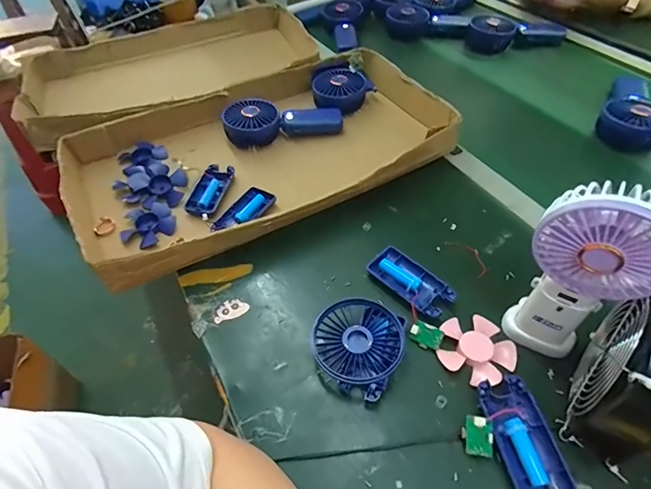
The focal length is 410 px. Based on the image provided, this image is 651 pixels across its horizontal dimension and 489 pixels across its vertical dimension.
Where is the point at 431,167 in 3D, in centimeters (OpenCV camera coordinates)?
(14.9, -10.8, 58.8)

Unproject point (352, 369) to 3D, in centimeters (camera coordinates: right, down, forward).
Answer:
(2.4, 11.8, 38.7)

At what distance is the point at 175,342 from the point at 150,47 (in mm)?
770

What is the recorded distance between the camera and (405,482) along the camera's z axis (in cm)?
34.1

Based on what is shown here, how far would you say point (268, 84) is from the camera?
2.215 ft

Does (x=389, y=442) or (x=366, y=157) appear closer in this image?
(x=389, y=442)

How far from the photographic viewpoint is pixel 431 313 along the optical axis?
43.0 centimetres

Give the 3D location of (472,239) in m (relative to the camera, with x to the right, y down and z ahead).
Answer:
(0.176, -0.006, 0.504)

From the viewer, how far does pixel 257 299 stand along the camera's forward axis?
45.4cm

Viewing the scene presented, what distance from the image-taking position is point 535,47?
32.49 inches

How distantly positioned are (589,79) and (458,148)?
0.438m

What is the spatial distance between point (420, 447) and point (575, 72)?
81.3 cm

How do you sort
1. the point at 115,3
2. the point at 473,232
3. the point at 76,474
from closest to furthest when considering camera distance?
1. the point at 76,474
2. the point at 473,232
3. the point at 115,3

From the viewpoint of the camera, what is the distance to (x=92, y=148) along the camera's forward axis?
22.83 inches

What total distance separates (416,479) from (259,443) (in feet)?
0.445

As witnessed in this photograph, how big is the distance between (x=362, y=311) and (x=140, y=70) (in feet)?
2.430

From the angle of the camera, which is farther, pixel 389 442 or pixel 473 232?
pixel 473 232

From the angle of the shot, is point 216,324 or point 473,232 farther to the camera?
point 473,232

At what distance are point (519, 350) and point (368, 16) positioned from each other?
0.766 meters

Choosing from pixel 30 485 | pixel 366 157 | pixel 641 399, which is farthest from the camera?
pixel 366 157

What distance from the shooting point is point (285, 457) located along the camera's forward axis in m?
0.353

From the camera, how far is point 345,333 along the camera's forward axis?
0.404m

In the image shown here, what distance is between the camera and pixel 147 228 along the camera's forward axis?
50.5 cm
